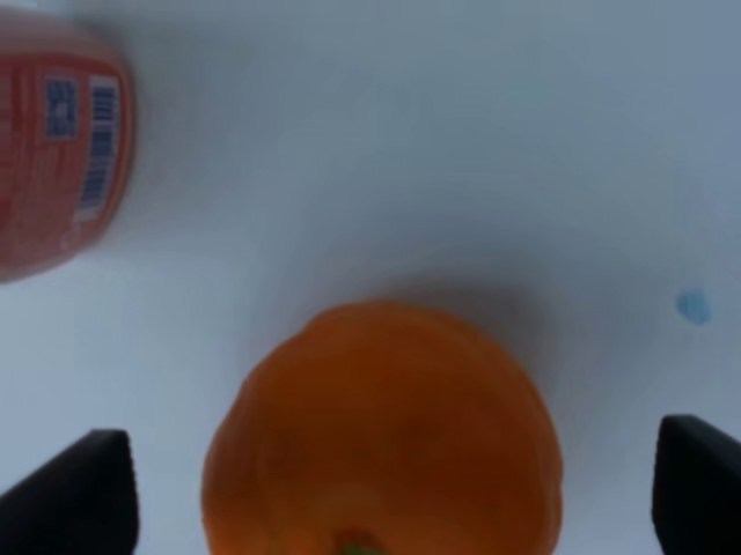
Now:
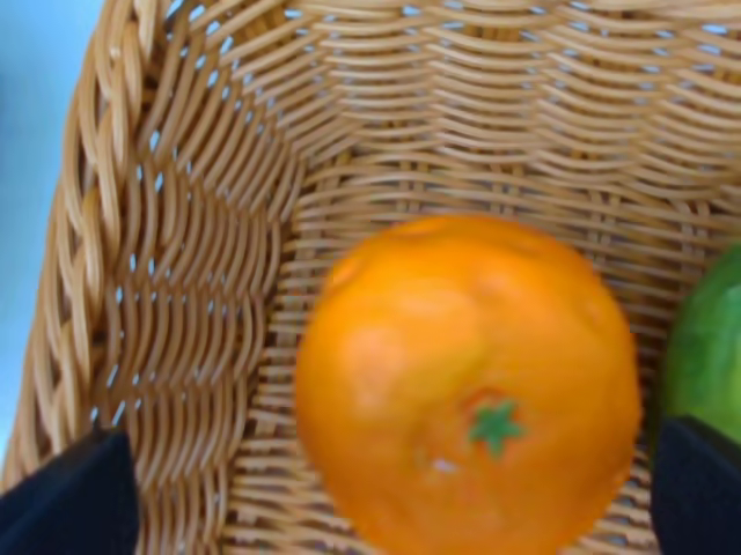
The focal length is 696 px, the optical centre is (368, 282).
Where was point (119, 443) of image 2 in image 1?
on the gripper
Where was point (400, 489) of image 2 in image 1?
out of view
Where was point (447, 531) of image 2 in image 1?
out of view
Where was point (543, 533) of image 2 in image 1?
out of view
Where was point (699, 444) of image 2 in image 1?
on the gripper
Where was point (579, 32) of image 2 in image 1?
out of view
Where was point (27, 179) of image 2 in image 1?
out of view
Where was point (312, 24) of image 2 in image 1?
out of view
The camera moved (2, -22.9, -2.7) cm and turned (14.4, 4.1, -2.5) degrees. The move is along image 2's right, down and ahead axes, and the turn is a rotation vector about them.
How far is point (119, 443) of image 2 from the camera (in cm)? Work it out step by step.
In image 1: it moves with the camera, so can't triangulate
Depth by eye ~ 11.3 cm
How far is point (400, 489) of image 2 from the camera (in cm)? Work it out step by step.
In image 1: out of view, so can't triangulate
Depth by eye ~ 13.7 cm
